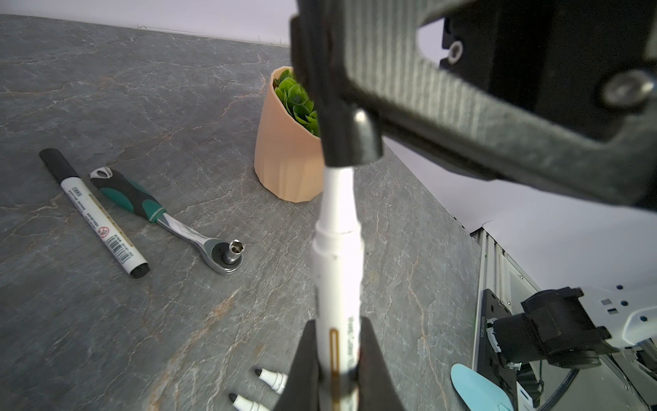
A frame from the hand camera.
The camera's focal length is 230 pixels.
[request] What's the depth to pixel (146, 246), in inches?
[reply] 8.4 inches
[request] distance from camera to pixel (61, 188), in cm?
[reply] 20.5 centimetres
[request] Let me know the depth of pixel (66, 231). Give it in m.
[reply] 0.191 metres
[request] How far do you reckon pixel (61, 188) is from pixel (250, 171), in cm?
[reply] 17.7 centimetres
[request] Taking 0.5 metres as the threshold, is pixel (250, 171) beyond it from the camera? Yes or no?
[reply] no
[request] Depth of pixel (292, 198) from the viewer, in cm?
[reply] 32.2 centimetres
